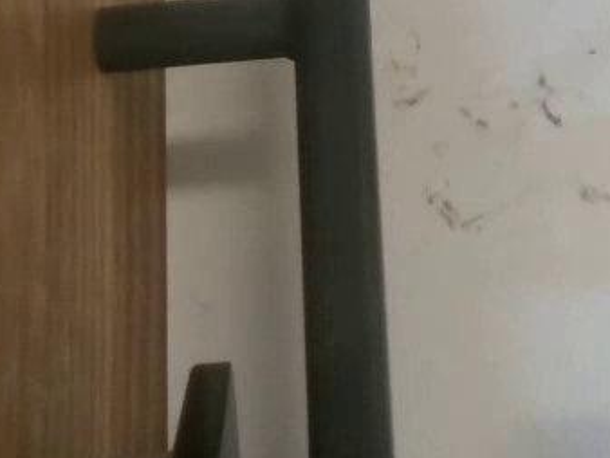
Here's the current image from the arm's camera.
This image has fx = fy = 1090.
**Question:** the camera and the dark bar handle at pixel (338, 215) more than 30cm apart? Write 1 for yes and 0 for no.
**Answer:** 0

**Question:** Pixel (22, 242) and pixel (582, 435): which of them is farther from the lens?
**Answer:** pixel (582, 435)

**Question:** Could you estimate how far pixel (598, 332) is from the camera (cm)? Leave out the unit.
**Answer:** 26.0

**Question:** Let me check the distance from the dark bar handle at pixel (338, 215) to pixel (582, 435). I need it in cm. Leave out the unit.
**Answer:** 8.8

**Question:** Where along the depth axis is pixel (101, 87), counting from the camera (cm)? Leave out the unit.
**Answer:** 22.8

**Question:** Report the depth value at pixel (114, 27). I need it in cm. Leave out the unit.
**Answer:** 22.3

